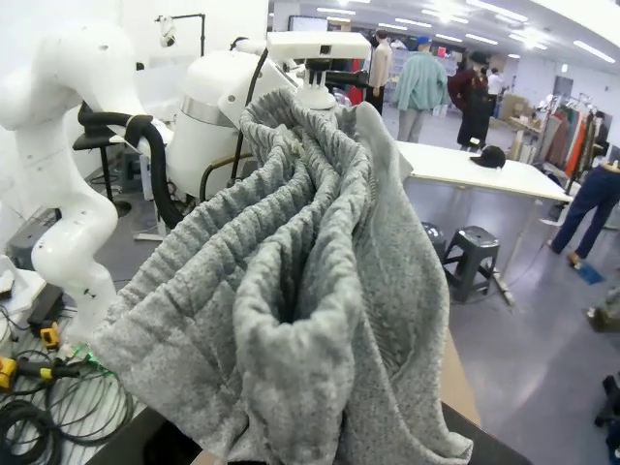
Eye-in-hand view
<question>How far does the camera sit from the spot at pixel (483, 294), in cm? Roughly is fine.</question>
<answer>226 cm</answer>
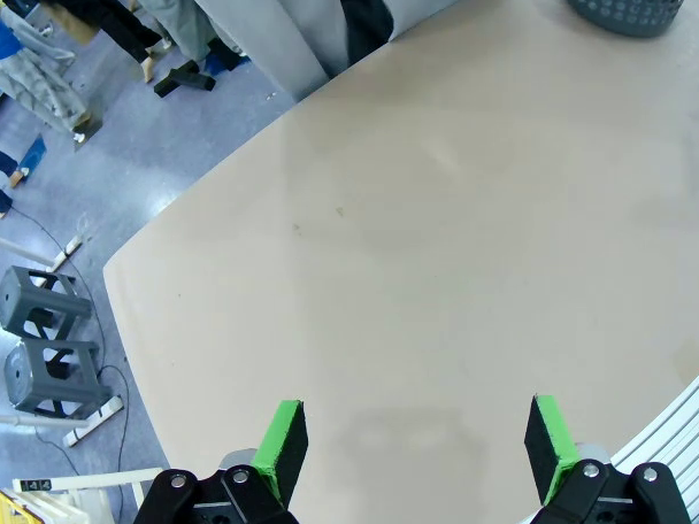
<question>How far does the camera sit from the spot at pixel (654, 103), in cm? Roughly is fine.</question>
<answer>40 cm</answer>
